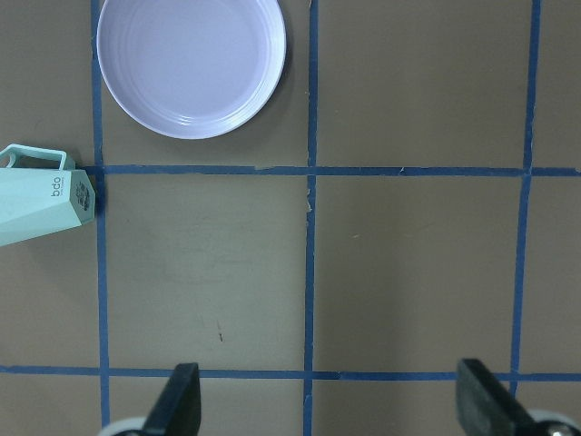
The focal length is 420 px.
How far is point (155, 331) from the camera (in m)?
0.497
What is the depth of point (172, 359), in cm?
50.0
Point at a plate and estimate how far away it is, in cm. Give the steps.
Pixel: (192, 67)
Endpoints: (101, 69), (281, 69)
Apparent span = 281 - 101 = 180 px
Physical span ~ 19.2 cm
Distance from the camera = focal length * physical span / apparent span = 420 * 19.2 / 180 = 44.8 cm
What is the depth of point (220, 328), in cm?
49.5
